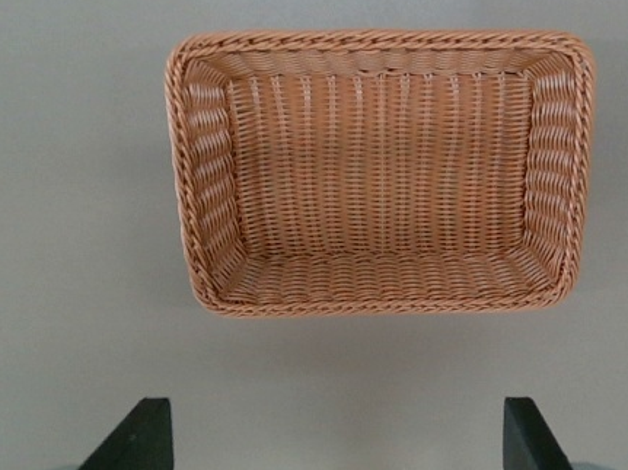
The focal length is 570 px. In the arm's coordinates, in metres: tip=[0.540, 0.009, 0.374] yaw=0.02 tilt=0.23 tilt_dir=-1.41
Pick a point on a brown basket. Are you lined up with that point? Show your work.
Brown basket: pixel (370, 41)
Where the gripper would land: (348, 140)
Error right in the picture ≈ 0.021 m
Error up in the picture ≈ 0.090 m
Picture right, in the arm's axes = (cos(yaw), sin(yaw)) = (cos(0.02), sin(0.02)) = (1.000, 0.020)
Picture up, in the arm's axes = (-sin(yaw), cos(yaw)) = (-0.020, 1.000)
Move = error right × picture right + error up × picture up = 0.021 × (1.000, 0.020) + 0.090 × (-0.020, 1.000) = (0.019, 0.090) m
New position = tip + move = (0.540, 0.009) + (0.019, 0.090) = (0.559, 0.099) m
Distance to move = √(0.019² + 0.090²) = 0.092 m
Lined up (within 0.02 m)? 0.092 ≥ 0.02, so no
